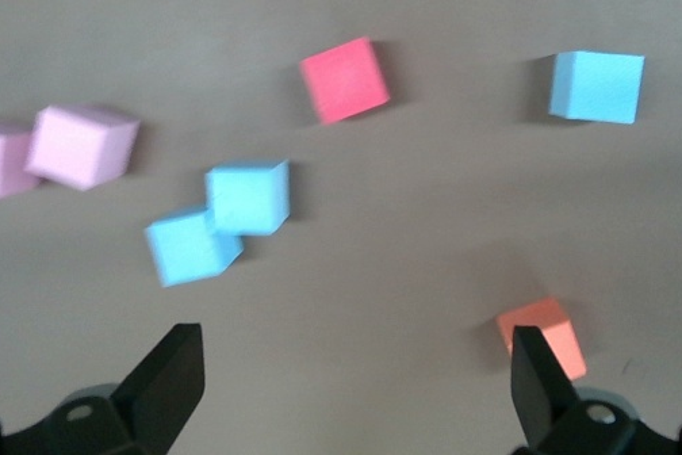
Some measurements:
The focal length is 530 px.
the light blue foam cube at (x=597, y=84) measured width ... 8 cm
the light blue block at (x=188, y=252) grip opening ... 7 cm
